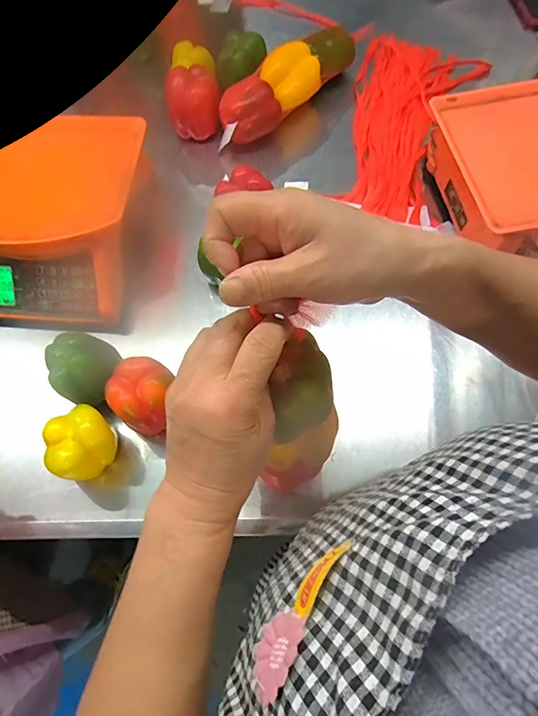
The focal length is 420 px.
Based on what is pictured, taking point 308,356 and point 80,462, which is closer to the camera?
point 308,356

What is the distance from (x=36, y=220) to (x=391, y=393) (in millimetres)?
520

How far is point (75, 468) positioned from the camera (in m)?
0.47

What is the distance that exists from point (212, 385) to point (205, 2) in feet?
3.56

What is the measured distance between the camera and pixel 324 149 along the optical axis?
2.529ft

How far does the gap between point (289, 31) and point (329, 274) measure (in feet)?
3.13

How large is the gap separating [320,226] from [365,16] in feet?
3.56

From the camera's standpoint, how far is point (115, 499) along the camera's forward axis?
55.9 cm

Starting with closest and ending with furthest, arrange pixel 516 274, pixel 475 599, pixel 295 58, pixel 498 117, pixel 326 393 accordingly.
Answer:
pixel 475 599 < pixel 516 274 < pixel 326 393 < pixel 498 117 < pixel 295 58

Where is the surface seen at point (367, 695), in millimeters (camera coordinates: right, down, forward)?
(36, 123, 154)

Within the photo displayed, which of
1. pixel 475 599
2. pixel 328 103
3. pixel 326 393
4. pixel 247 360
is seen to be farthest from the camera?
pixel 328 103

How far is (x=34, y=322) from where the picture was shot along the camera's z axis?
615 mm

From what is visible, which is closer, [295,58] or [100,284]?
[100,284]

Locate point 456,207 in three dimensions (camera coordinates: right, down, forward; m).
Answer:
(0.283, -0.228, 0.637)

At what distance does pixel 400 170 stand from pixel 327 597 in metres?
0.68

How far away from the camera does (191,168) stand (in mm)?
744

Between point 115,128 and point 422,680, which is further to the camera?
point 115,128

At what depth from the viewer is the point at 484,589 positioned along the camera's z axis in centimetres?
15.8

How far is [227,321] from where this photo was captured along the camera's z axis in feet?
0.85

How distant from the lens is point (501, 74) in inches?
36.13

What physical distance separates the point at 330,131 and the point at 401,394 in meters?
0.53

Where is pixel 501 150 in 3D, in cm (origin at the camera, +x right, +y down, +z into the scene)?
(31.3, -27.9, 56.8)

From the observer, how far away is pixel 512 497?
19.3cm
